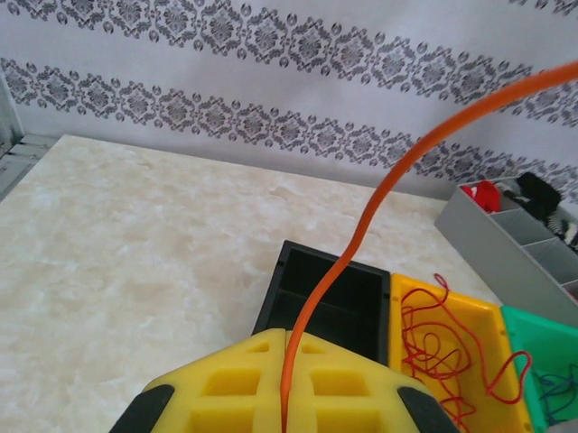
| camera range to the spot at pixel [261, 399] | 6 centimetres. |
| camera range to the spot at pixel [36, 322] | 35 centimetres. |
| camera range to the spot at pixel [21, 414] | 30 centimetres. |
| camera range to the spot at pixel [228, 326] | 39 centimetres. |
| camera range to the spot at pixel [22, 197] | 46 centimetres. |
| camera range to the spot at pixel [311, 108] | 54 centimetres. |
